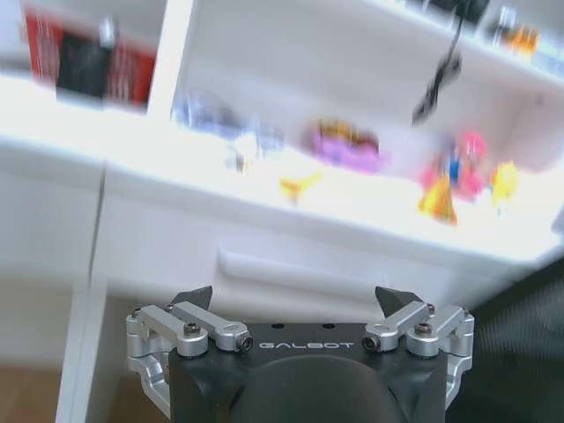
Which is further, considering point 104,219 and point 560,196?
point 560,196

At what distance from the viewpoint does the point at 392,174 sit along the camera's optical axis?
0.92 metres

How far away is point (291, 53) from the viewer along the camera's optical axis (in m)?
0.77

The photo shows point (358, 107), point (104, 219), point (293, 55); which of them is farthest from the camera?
point (358, 107)

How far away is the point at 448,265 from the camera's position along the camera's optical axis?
437 millimetres

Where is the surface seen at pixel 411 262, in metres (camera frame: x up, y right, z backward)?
(-0.059, 0.165, -0.423)

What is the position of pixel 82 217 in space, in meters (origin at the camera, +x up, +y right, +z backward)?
(-0.003, -0.187, -0.329)

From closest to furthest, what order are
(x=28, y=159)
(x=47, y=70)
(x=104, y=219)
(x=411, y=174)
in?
(x=28, y=159), (x=104, y=219), (x=47, y=70), (x=411, y=174)

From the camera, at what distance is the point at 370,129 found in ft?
2.83

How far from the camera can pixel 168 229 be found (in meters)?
0.35

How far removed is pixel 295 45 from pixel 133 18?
347 millimetres

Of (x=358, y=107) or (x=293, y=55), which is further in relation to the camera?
(x=358, y=107)

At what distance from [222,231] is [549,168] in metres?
0.87

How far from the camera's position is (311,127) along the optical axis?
828 millimetres

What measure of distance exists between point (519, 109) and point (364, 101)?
44.6 centimetres

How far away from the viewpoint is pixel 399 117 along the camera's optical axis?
2.828 feet

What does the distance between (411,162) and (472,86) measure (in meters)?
0.24

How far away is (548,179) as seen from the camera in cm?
83.3

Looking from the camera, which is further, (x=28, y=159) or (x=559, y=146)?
(x=559, y=146)

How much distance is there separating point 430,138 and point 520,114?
264 millimetres

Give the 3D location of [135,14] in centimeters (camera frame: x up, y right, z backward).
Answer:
(41.7, -29.6, -71.2)

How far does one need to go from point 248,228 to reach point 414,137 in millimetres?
684

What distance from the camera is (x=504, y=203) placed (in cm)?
84.9
